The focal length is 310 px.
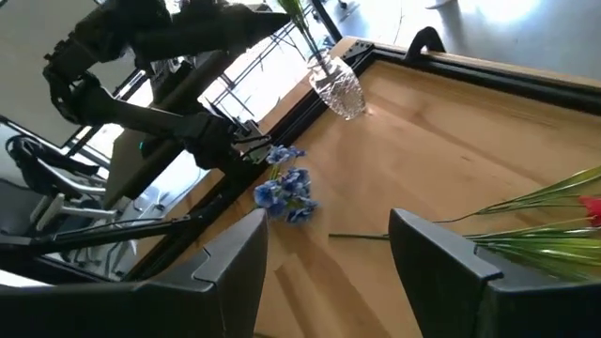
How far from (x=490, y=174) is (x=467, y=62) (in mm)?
201

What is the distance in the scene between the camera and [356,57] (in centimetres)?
64.6

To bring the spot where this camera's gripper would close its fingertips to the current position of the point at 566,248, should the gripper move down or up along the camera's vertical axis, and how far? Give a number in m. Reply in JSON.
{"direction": "down", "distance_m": 0.050}

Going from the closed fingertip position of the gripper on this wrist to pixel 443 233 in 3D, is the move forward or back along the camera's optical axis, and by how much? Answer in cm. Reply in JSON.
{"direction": "back", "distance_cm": 2.6}

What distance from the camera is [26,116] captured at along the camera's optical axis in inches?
98.10

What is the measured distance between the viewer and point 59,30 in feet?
7.852

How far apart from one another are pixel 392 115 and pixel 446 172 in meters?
0.157

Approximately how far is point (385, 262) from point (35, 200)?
3.417 metres

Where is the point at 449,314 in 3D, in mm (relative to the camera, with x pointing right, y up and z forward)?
(33, -34, 71)

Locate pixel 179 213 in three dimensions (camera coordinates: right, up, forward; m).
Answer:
(-0.313, -0.109, 0.749)

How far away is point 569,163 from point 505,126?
0.277ft

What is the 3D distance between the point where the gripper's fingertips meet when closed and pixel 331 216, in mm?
355

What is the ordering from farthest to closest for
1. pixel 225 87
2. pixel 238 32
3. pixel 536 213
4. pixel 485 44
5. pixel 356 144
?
pixel 225 87, pixel 485 44, pixel 356 144, pixel 238 32, pixel 536 213

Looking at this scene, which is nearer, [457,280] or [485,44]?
[457,280]

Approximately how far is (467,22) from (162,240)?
2104mm

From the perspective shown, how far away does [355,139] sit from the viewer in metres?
0.530

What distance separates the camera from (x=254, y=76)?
10.575 feet

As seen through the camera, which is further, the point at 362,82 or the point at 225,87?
the point at 225,87

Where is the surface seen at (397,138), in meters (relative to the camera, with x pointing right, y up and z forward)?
(0.140, 0.048, 0.473)

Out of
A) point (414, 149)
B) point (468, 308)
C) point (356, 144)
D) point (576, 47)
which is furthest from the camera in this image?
point (576, 47)

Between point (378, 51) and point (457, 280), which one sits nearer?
point (457, 280)

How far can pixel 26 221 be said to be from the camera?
2648 mm

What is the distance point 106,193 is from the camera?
3.228ft

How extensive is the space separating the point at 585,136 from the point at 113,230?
2.369ft

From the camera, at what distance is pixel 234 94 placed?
314.1 cm

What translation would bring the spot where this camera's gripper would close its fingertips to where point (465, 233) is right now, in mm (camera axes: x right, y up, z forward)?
(162, -51, 222)

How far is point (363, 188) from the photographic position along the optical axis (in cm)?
45.4
